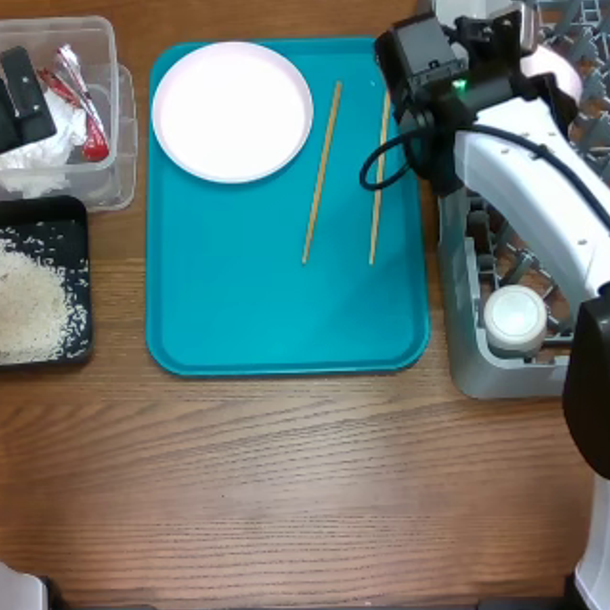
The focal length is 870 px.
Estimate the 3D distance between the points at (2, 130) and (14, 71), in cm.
5.2
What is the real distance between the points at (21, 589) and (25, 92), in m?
0.364
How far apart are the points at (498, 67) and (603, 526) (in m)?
0.336
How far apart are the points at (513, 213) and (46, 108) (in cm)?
33.5
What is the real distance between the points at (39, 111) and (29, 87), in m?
0.019
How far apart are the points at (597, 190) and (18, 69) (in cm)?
40.8
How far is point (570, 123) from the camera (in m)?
0.808
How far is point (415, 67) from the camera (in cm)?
68.7
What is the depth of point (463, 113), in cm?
60.7
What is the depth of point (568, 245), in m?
0.524
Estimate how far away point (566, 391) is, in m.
0.542
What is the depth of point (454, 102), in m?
0.617
